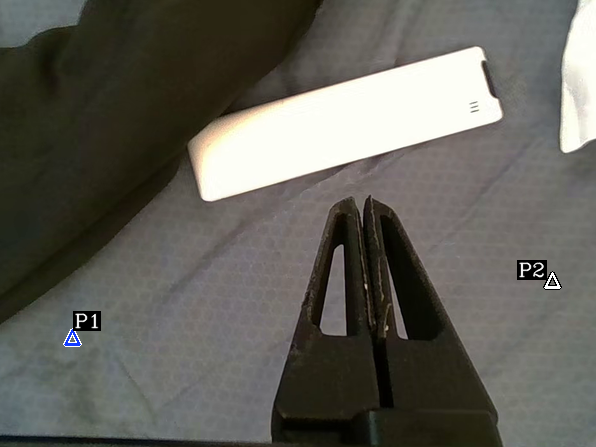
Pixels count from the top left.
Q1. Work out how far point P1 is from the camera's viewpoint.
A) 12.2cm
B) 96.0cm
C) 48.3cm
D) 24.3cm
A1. D

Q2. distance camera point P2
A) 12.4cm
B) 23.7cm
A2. B

